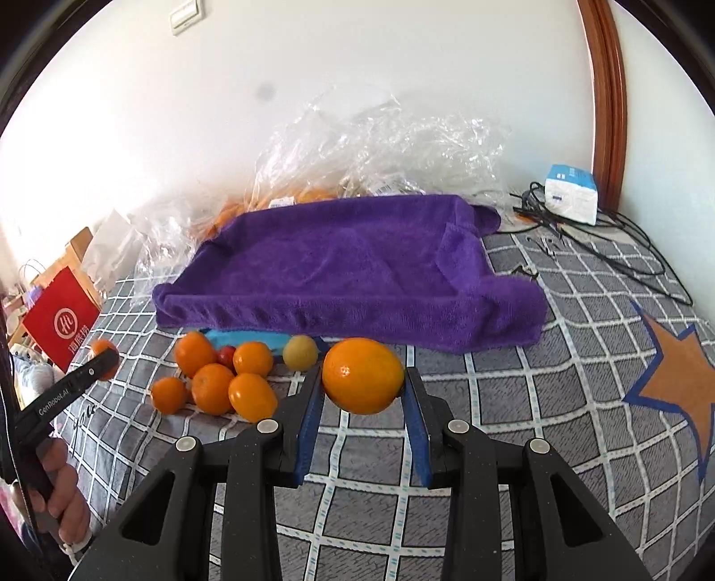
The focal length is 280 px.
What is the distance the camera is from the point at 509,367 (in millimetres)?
173

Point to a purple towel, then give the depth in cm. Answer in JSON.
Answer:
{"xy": [349, 264], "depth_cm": 29.1}

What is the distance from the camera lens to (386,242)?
314mm

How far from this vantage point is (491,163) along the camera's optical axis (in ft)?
1.176

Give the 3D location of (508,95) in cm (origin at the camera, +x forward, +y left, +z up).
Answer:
(33.3, -26.1, 37.5)

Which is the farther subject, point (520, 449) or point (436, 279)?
point (436, 279)

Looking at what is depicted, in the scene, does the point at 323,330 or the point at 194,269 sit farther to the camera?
the point at 194,269

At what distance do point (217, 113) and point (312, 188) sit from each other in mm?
286

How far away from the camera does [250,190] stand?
1.470ft

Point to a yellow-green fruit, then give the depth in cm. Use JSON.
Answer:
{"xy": [300, 353], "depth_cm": 19.5}

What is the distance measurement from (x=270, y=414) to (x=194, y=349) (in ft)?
0.295

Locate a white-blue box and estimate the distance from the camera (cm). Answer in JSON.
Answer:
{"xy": [572, 199], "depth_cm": 29.6}

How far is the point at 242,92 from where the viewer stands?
36.9 centimetres

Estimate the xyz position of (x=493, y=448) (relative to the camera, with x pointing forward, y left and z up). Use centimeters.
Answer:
(6.2, -3.6, -3.9)

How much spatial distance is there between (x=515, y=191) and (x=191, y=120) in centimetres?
67.2

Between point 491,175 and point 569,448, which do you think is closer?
point 569,448

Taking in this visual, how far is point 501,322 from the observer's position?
7.04 inches

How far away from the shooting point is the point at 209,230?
0.384m

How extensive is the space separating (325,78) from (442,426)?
1.712ft

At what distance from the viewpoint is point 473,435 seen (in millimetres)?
69
